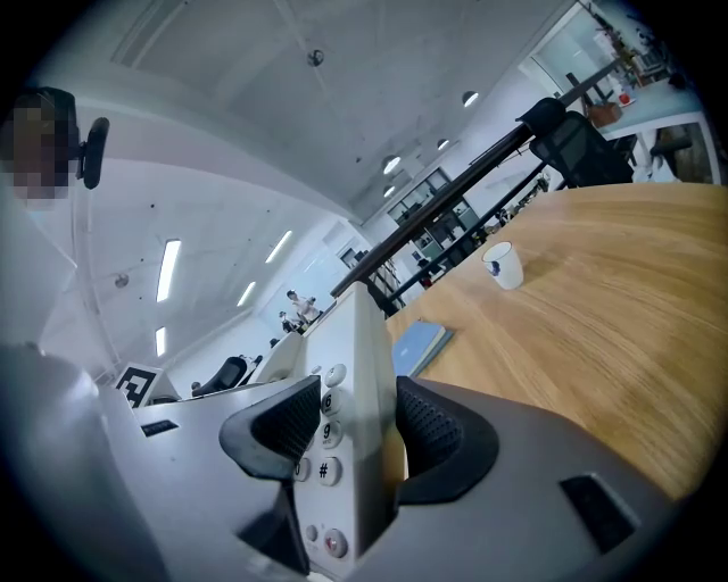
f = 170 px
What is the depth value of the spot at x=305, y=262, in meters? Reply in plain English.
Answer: The camera sees the spot at x=305, y=262 at a depth of 5.4 m.
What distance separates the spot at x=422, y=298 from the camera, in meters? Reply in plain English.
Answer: The camera is separated from the spot at x=422, y=298 by 0.7 m.
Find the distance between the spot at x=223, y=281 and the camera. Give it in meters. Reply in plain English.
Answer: The spot at x=223, y=281 is at a depth of 4.2 m.
